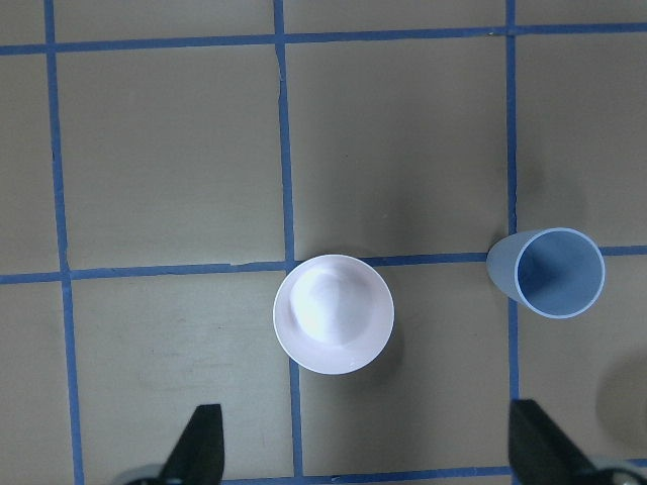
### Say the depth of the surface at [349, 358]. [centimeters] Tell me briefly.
The depth of the surface at [349, 358] is 46.8 centimeters.

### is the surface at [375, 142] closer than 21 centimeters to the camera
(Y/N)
N

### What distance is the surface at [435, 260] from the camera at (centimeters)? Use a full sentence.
Measured from the camera, the surface at [435, 260] is 49.1 centimeters away.

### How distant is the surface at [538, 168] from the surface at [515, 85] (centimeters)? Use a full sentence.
A straight line from the surface at [515, 85] to the surface at [538, 168] would be 8.7 centimeters long.

